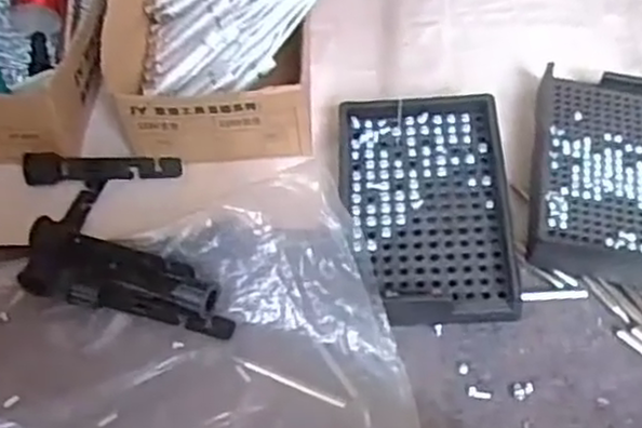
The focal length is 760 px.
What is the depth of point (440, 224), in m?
0.39
